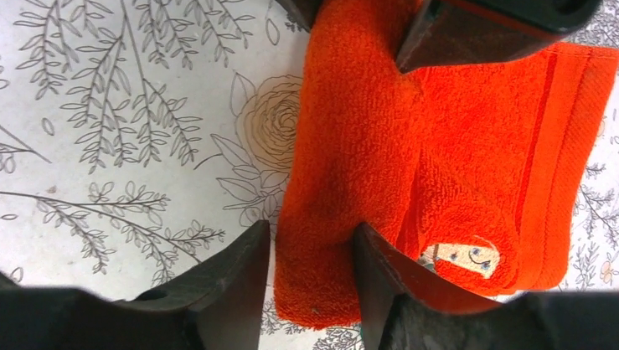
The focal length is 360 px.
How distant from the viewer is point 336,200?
0.425 feet

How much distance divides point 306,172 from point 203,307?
0.243ft

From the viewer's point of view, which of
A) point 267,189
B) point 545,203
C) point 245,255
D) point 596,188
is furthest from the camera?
point 596,188

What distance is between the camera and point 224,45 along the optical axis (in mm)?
134

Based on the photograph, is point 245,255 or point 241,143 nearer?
point 245,255

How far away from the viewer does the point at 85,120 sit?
124mm

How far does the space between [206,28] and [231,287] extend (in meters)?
0.094

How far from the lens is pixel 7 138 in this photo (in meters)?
0.118

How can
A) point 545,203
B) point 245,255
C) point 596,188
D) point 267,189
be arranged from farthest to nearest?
point 596,188, point 545,203, point 267,189, point 245,255

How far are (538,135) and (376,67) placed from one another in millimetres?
104

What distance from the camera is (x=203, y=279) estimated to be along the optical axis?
85 mm

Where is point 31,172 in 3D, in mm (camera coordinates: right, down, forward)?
(-93, -1, 122)

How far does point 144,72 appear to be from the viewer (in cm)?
12.7

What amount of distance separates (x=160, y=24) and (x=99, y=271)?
9.3cm

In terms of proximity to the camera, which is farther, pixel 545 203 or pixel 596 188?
pixel 596 188

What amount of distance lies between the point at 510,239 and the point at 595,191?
0.339 ft

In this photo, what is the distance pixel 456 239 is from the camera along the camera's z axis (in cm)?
16.4

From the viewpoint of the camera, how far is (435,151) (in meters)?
0.161

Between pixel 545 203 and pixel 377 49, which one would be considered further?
pixel 545 203

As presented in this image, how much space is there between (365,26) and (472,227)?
0.335ft

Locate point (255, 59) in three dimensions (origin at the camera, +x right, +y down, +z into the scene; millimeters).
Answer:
(-20, -44, 139)

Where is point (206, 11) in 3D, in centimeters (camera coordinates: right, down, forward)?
(-3.6, -5.8, 13.0)

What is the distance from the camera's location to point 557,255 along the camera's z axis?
0.589ft
